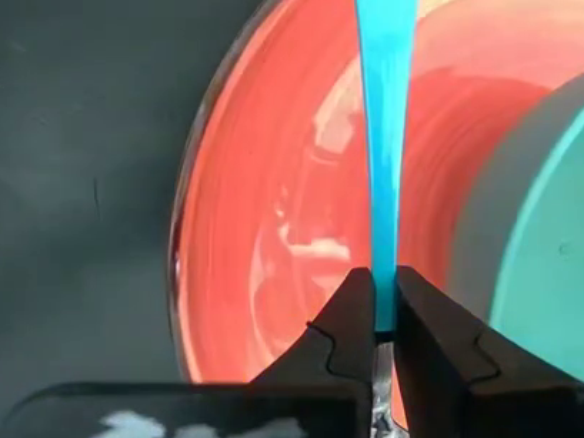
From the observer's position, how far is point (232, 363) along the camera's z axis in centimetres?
15.3

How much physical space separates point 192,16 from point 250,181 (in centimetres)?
5.6

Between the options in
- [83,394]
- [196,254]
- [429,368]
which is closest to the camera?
[83,394]

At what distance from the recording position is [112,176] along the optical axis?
155 mm

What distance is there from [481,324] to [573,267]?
12.2 cm

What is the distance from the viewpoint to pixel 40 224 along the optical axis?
0.15m

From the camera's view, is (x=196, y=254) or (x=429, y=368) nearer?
(x=429, y=368)

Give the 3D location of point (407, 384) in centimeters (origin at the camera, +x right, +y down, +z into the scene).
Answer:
(2.1, 3.0, 8.4)

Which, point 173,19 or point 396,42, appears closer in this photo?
point 396,42

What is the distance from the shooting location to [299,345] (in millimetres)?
68

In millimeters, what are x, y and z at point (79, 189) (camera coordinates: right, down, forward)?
(-67, -10, 154)

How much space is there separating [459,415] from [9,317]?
15.0 centimetres

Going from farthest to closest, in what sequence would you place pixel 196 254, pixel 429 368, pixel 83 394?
pixel 196 254 > pixel 429 368 > pixel 83 394

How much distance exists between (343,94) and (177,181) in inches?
2.33

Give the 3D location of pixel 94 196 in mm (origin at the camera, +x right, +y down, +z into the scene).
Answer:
(-63, -8, 155)

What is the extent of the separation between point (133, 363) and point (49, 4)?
118mm

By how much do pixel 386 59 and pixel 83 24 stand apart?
104mm

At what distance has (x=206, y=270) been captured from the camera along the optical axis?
5.85 inches

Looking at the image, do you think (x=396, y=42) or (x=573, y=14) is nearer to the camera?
(x=396, y=42)

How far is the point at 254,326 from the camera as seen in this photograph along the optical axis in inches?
6.23

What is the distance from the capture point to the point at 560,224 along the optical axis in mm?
163

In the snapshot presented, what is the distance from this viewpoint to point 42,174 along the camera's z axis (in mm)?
152

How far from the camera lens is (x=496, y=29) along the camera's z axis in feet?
0.50
